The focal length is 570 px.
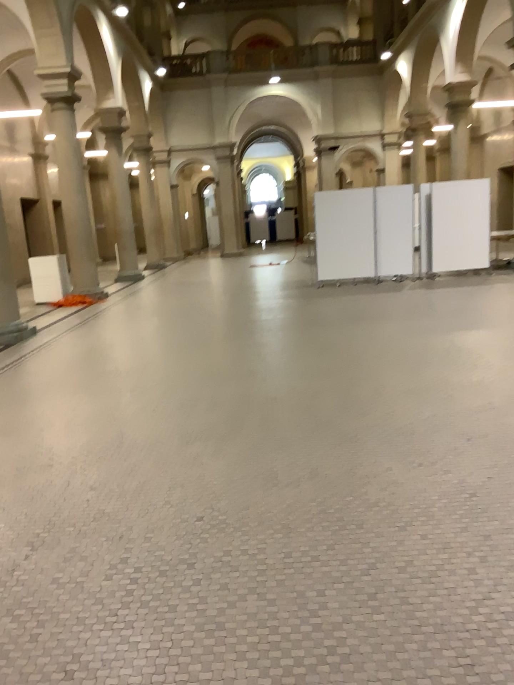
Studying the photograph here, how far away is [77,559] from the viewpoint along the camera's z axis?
2.62 metres

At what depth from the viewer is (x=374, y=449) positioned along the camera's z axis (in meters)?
3.57

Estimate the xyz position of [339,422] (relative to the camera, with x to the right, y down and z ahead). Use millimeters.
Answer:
(599, 625, 4059)

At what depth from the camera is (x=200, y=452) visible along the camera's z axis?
3.71 meters

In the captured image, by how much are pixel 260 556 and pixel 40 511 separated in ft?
4.33

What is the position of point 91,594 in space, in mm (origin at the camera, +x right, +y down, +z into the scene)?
(-682, 1073, 2361)

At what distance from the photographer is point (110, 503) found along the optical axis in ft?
10.2

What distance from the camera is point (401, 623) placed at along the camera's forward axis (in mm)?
2070

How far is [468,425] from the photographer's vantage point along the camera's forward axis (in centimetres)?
385

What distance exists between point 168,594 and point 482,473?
1.83m

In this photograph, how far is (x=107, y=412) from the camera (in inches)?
183

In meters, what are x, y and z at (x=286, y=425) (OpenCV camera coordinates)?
(0.22, 0.65, 4.08)

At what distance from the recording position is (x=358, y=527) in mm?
2719

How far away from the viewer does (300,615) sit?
84.8 inches

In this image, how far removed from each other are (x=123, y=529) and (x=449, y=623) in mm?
1569

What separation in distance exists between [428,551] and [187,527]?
1.14 m

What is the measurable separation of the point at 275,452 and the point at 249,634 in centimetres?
160
